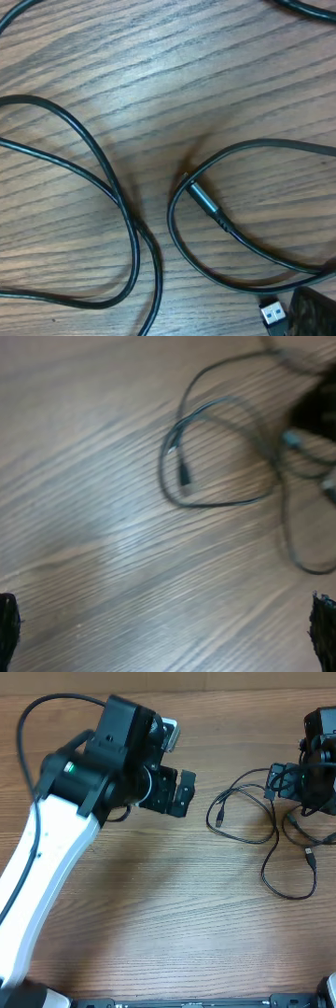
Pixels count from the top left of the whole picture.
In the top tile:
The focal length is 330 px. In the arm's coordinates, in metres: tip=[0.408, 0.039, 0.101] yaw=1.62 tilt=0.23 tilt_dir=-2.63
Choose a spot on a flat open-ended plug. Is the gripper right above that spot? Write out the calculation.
Flat open-ended plug: pixel (274, 311)
Spot straight below the gripper: (149, 199)
Offset right in the picture: about 0.077 m
Offset up in the picture: about -0.064 m
Picture right, in the arm's axes = (cos(yaw), sin(yaw)) = (cos(1.62), sin(1.62)) = (-0.049, 0.999)
Picture up, in the arm's axes = (-sin(yaw), cos(yaw)) = (-0.999, -0.049)
Move = offset right * picture right + offset up * picture up = 0.077 * (-0.049, 0.999) + (-0.064) * (-0.999, -0.049) = (0.060, 0.080) m
Target = tip + move = (0.408, 0.039) + (0.060, 0.080) = (0.468, 0.119) m
Distance to move = sqrt(0.060^2 + 0.080^2) = 0.100 m
Lined up (within 0.02 m)? 0.100 >= 0.02, so no
